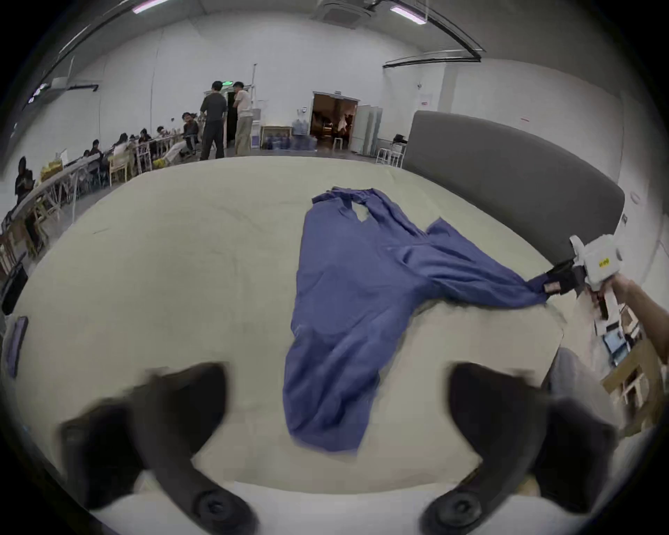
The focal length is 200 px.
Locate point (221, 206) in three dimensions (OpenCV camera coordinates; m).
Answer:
(-0.284, -0.153, 0.428)

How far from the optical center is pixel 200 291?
22.6 centimetres

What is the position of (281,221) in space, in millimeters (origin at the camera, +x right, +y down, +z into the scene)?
(-112, -98, 398)

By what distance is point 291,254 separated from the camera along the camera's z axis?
0.316m

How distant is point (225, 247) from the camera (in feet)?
1.004

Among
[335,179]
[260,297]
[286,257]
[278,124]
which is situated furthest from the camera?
[278,124]

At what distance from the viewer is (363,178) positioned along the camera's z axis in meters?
0.814

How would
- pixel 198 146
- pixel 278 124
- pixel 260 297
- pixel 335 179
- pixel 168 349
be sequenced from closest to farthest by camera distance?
pixel 168 349 → pixel 260 297 → pixel 335 179 → pixel 198 146 → pixel 278 124

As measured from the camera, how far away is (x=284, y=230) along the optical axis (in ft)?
1.214

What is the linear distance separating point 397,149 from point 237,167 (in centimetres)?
630.9

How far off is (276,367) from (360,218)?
362 millimetres

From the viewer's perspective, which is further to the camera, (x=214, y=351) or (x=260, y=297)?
(x=260, y=297)

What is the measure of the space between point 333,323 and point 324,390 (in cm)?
7.5

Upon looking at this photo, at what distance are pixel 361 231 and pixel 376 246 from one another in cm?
5.1

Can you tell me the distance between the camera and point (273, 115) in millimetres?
4922

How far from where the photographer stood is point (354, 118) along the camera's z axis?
5704 mm

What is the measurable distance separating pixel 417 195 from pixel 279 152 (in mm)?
5524

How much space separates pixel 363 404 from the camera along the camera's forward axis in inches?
6.12

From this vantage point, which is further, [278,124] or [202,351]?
[278,124]

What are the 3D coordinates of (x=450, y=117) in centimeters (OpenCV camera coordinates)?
(72.5, -94.0, 86.5)

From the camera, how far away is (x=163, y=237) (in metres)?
0.303

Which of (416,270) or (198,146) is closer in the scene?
(416,270)

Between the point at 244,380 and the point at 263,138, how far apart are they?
21.947 ft
